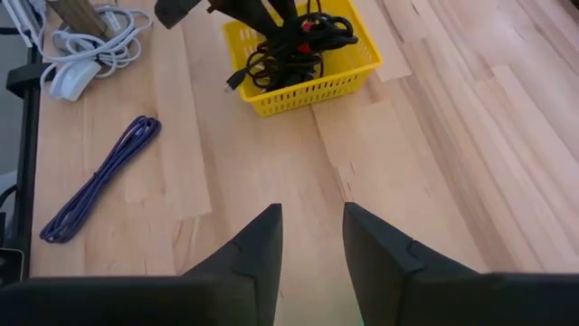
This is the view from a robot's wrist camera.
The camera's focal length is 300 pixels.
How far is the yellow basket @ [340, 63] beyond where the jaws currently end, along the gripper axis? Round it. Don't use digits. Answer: Eleven inches
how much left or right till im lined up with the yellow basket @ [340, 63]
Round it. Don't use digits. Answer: Right by two inches
